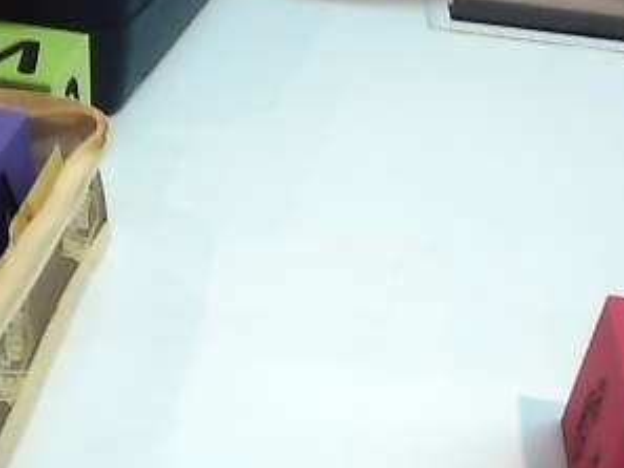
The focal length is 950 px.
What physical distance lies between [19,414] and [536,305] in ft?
0.629

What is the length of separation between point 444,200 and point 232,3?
9.36 inches

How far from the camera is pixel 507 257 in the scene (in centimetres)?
38.7

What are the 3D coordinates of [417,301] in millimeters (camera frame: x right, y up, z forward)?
(39, -25, 354)

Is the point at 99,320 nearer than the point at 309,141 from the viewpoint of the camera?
Yes

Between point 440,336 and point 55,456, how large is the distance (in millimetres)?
140

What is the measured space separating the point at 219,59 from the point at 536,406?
285 millimetres

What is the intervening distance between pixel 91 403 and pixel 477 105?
295mm

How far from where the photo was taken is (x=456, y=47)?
57.4cm

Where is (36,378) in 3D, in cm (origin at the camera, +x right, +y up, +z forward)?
(-8.5, -4.5, 29.2)

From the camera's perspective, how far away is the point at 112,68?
0.433 metres

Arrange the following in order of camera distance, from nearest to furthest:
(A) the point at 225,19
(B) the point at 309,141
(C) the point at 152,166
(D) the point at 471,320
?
(D) the point at 471,320
(C) the point at 152,166
(B) the point at 309,141
(A) the point at 225,19

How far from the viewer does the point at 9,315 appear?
252mm

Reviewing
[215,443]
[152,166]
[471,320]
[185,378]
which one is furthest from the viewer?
[152,166]

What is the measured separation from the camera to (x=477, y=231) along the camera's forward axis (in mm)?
401

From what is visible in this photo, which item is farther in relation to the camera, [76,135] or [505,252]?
[505,252]

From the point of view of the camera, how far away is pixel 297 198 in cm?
40.8

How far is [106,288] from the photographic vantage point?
13.37 inches

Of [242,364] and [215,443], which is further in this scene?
[242,364]

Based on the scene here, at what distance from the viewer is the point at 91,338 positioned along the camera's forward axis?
315mm

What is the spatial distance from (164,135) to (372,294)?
0.144 m

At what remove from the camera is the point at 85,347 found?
1.021ft

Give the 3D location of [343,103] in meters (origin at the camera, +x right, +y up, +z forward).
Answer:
(0.016, 0.066, 0.494)
